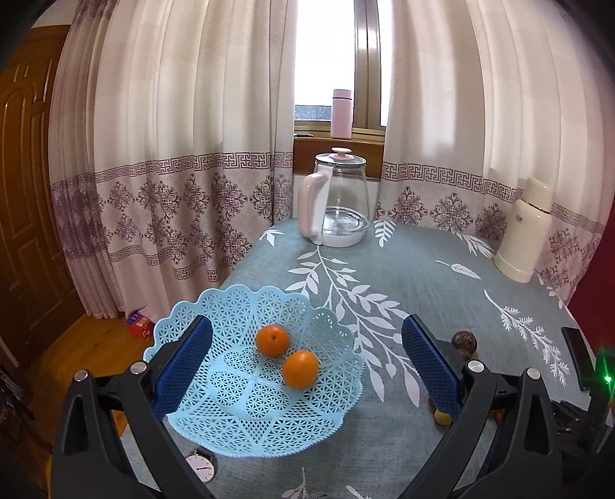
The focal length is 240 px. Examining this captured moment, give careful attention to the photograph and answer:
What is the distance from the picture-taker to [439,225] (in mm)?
658

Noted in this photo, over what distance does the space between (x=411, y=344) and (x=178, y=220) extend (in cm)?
82.1

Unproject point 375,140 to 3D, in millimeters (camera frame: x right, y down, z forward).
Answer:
(221, -351, 667)

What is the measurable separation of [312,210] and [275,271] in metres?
0.157

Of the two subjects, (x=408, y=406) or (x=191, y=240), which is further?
(x=191, y=240)

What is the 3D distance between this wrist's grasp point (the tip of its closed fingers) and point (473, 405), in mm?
99

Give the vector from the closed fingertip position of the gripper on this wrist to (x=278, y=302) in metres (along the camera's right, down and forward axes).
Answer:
(-0.034, 0.031, 0.171)

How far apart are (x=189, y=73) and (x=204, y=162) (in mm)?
325

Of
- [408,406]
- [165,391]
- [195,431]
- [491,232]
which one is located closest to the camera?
[165,391]

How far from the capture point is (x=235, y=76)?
53.5cm

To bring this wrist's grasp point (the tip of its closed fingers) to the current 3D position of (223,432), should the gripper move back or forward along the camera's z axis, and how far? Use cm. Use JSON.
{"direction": "forward", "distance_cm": 2.5}

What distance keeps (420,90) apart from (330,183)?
420mm

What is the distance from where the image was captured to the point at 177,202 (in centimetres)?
71.3

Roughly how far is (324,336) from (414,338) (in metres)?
0.184

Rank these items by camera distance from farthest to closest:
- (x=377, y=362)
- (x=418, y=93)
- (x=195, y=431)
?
(x=418, y=93)
(x=377, y=362)
(x=195, y=431)

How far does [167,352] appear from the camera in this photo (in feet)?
0.248

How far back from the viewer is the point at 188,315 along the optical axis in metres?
0.249

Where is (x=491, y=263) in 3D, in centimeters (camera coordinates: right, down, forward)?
(48.2, 3.0, 47.4)

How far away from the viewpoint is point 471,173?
0.543m

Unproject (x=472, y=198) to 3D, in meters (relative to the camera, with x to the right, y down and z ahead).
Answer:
(0.504, -0.161, 0.572)

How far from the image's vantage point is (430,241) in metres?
0.546

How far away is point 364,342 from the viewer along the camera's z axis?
0.958 feet

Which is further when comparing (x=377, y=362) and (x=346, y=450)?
(x=377, y=362)

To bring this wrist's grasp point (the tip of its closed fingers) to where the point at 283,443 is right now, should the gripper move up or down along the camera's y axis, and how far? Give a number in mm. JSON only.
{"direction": "down", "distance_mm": 124}

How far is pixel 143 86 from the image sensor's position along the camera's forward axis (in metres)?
0.586

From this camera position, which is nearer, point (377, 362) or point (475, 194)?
point (377, 362)

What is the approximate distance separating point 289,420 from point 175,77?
2.950ft
